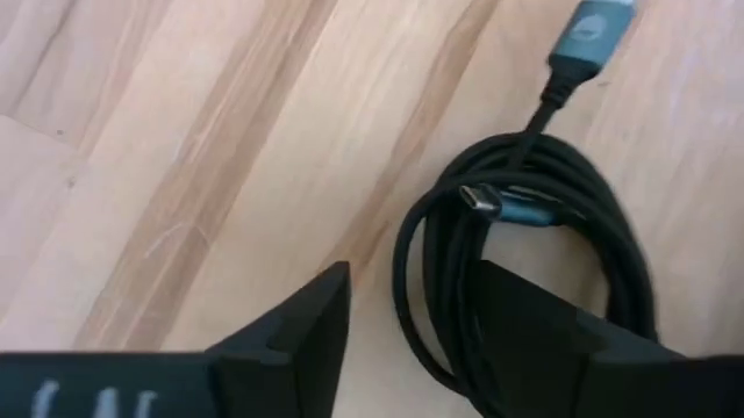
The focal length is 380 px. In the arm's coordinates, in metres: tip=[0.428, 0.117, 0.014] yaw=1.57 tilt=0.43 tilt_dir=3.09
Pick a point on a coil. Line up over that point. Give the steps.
Coil: at (431, 279)
Spot straight below the gripper: (409, 275)
Gap right in the picture ~ 0.006 m
Gap up in the picture ~ -0.001 m
Picture right, in the arm's axes = (cos(yaw), sin(yaw)) = (cos(1.57), sin(1.57)) = (0.001, 1.000)
Picture up, in the arm's axes = (-sin(yaw), cos(yaw)) = (-1.000, 0.001)
Move = gap right * picture right + gap up * picture up = 0.006 * (0.001, 1.000) + (-0.001) * (-1.000, 0.001) = (0.001, 0.006) m
New position = tip + move = (0.428, 0.117) + (0.001, 0.006) = (0.429, 0.123) m
Length of the move = sqrt(0.001**2 + 0.006**2) = 0.006 m
Lined up before moving (within 0.02 m)? 0.006 < 0.02, so yes
